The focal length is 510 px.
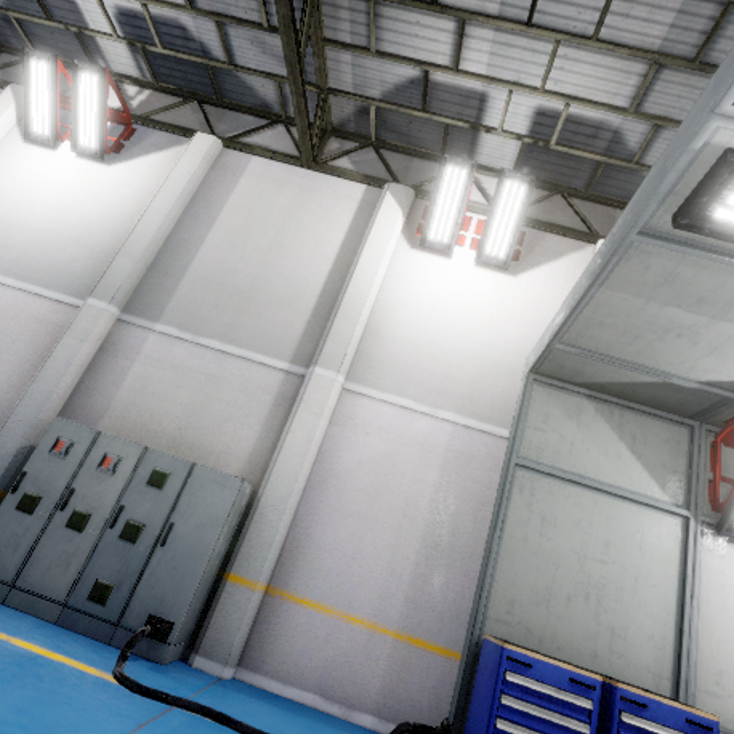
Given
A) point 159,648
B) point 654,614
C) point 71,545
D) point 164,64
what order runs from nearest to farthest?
1. point 654,614
2. point 159,648
3. point 71,545
4. point 164,64

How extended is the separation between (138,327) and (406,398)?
4.50m

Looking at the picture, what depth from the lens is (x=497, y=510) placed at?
17.8 ft

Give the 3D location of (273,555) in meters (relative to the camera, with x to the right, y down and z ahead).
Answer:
(-1.22, 2.47, 6.98)

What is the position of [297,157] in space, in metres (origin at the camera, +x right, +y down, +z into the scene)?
(-1.33, -4.07, 9.84)

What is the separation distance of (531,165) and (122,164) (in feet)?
25.5

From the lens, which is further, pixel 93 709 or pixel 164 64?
pixel 164 64

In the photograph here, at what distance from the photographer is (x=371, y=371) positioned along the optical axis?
8152mm

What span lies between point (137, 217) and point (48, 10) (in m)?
4.66

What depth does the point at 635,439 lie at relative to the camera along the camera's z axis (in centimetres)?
567

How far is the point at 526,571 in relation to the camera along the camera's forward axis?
17.0 ft

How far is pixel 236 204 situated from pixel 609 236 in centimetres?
728

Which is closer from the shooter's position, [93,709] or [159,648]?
[93,709]

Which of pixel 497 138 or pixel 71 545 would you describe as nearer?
pixel 71 545

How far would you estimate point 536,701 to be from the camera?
13.2 ft

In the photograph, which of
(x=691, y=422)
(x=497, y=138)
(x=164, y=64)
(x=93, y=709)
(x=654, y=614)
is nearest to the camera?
(x=93, y=709)

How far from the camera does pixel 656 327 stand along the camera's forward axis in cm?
448

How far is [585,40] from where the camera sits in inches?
275

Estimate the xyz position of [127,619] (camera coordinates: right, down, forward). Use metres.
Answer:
(-2.79, 2.94, 6.32)

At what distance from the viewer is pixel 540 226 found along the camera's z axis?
9160 mm

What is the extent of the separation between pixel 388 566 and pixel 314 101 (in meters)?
8.36

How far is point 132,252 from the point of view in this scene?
28.9ft

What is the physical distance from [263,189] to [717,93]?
8.19m
